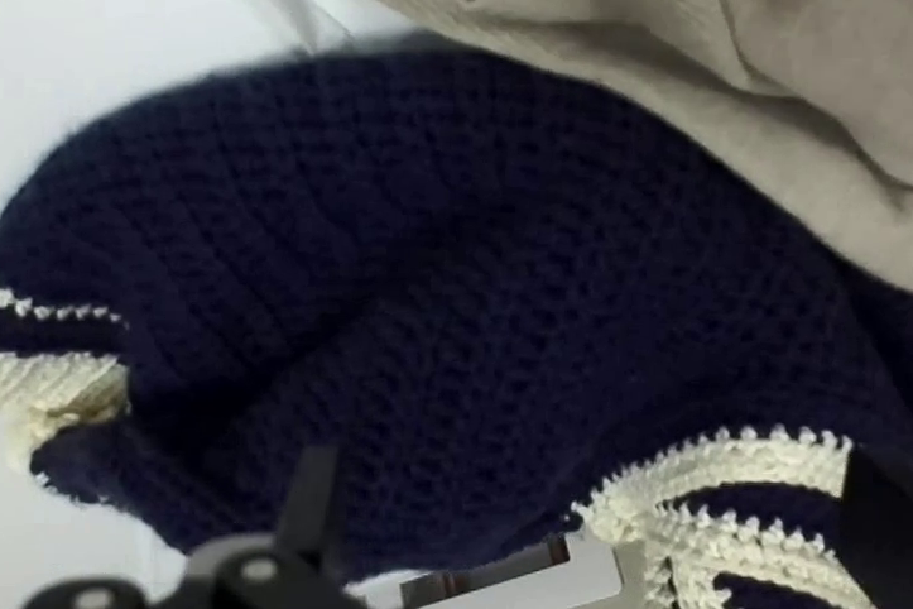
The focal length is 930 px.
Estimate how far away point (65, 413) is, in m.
0.383
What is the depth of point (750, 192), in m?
0.270
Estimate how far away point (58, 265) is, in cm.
30.5
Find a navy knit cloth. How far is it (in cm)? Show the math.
Pixel: (399, 255)
Opposite edges: (499, 557), (621, 99)
Size in the image = sqrt((621 - 499)^2 + (557 - 99)^2) = 474 px
Physical size ≈ 15.1 cm
Depth = focal length * physical size / size in the image = 930 * 15.1 / 474 = 29.6 cm
